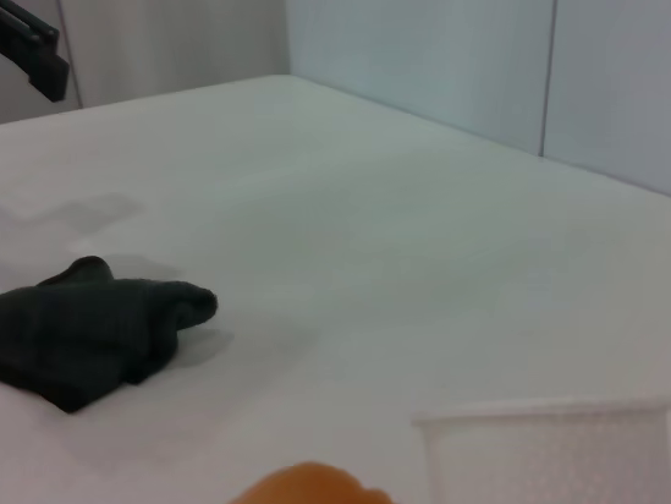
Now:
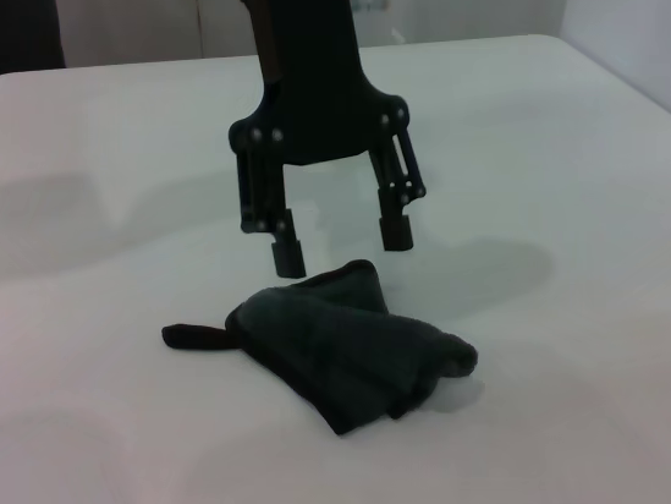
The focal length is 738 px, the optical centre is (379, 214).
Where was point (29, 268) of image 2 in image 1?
out of view
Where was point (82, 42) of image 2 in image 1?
out of view
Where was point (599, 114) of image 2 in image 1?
[333, 119]
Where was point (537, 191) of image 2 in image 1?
[279, 181]
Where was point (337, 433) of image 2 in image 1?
[68, 412]
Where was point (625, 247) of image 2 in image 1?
[365, 205]
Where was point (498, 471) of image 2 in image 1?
[252, 398]
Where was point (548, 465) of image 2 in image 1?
[303, 380]
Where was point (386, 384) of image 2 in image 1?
[117, 348]
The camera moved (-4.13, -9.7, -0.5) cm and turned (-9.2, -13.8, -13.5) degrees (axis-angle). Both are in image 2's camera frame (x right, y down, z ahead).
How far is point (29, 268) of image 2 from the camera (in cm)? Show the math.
Match in image 1: out of view, so can't triangulate
Depth ~ 44.1 cm
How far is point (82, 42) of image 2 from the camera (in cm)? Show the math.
Match in image 1: out of view, so can't triangulate
Depth ~ 153.3 cm
